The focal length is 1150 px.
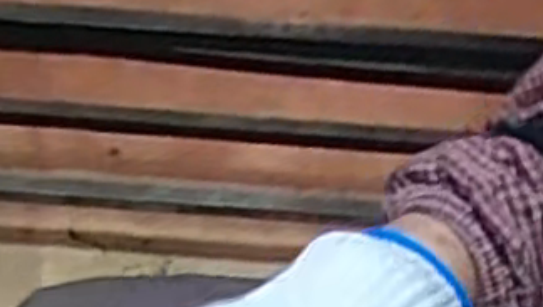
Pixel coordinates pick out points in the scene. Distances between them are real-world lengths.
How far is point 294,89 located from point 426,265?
3.009ft

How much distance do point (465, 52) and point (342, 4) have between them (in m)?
0.455

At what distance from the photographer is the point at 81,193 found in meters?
1.090

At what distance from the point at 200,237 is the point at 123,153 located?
0.124m

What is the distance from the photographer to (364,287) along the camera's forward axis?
34.4 cm

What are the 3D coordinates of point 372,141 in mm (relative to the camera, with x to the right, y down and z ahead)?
(102, -12, 1176)

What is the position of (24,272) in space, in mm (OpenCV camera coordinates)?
(-257, 124, 1175)

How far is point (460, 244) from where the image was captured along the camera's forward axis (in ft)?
1.191

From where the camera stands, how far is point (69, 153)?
1.216 meters

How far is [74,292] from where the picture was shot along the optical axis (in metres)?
0.594

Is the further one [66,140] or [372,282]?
[66,140]

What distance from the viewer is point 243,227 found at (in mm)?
1186

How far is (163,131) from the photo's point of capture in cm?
119.1

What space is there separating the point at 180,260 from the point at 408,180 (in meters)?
0.836

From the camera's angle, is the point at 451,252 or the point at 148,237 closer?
the point at 451,252

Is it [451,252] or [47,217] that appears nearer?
[451,252]

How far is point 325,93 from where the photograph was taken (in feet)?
4.164

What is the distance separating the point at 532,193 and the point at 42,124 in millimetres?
859

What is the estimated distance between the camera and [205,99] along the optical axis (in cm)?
126.3

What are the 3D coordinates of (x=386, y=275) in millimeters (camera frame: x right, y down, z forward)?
(34, 37, 346)

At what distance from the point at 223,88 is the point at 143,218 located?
0.564 feet
